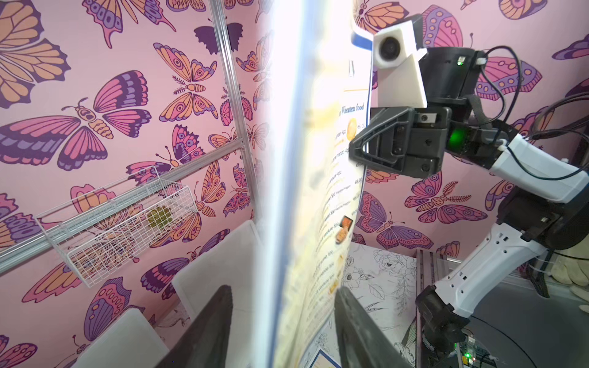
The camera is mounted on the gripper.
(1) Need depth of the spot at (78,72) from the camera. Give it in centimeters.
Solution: 49.8 centimeters from the camera.
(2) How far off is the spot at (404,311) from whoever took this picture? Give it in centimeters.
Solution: It's about 59.4 centimeters away.
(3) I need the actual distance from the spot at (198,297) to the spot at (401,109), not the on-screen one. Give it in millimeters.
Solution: Close to 510 millimeters.
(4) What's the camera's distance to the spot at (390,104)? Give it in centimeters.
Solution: Around 24.5 centimeters.
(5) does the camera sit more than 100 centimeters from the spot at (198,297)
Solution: No
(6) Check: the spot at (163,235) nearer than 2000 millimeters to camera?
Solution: Yes
